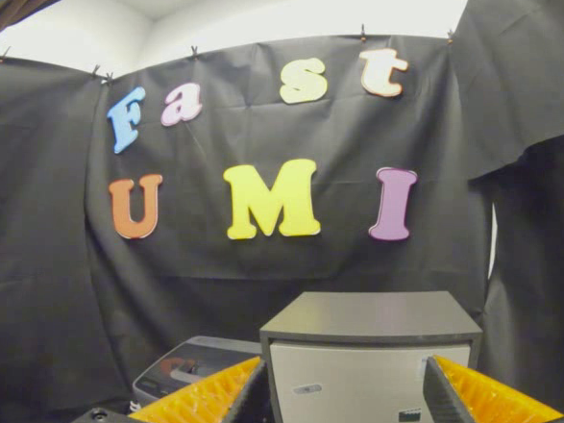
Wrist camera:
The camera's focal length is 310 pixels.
distance from camera to the surface at (253, 261) ... 1119 mm.
the surface at (437, 283) distance from viewpoint ... 874 mm.
the surface at (326, 364) depth (from camera) ... 425 mm.
depth at the surface at (539, 349) ... 467 mm.
the surface at (199, 111) distance from viewpoint ... 1168 mm.
the surface at (280, 43) depth ... 1077 mm.
